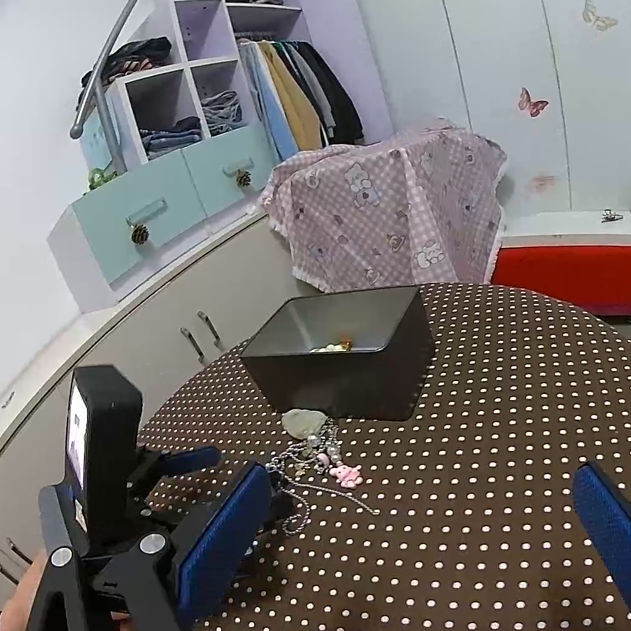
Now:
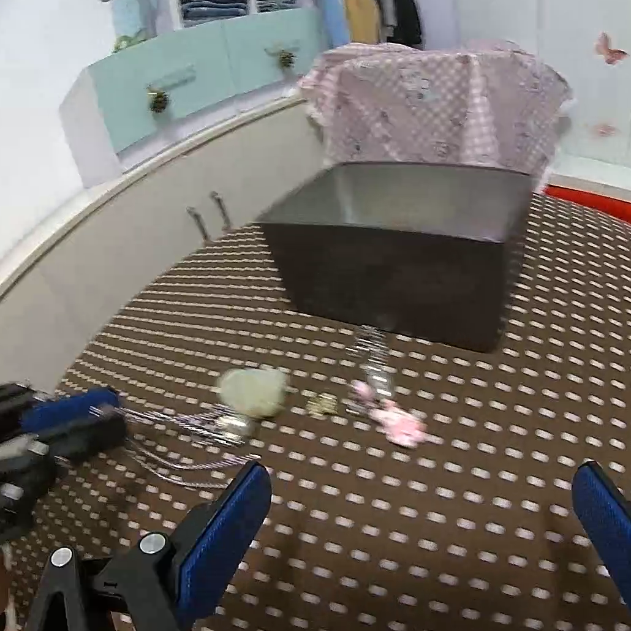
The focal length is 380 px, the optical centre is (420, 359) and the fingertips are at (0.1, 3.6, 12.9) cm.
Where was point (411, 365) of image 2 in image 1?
[355, 437]
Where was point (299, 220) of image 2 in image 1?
[268, 352]
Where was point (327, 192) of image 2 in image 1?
[287, 320]
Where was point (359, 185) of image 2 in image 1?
[308, 313]
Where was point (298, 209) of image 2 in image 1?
[267, 344]
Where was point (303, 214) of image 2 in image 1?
[270, 347]
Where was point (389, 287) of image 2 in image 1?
[339, 386]
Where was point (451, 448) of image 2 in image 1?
[381, 485]
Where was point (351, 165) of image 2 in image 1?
[298, 299]
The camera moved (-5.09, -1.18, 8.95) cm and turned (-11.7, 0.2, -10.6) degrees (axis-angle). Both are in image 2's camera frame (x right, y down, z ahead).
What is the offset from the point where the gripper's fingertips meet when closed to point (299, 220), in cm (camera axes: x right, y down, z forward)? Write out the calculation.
Match in image 1: (268, 352)
Lens distortion: too large to triangulate
Depth ≈ 18.1 cm
Right of the camera ≈ -6.3 cm
Down from the camera ≈ -7.2 cm
From the fingertips = (right, down, depth) − fingertips = (-6.3, -7.2, 18.1) − (0.1, 3.6, 12.9) = (-6.4, -10.8, 5.2) cm
Between the fingers? no
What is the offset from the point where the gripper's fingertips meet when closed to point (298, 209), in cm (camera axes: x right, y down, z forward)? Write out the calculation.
Match in image 1: (267, 344)
Lens distortion: too large to triangulate
Depth ≈ 19.3 cm
Right of the camera ≈ -6.8 cm
Down from the camera ≈ -8.4 cm
From the fingertips = (right, down, depth) − fingertips = (-6.8, -8.4, 19.3) − (0.1, 3.6, 12.9) = (-6.9, -12.0, 6.4) cm
Between the fingers? no
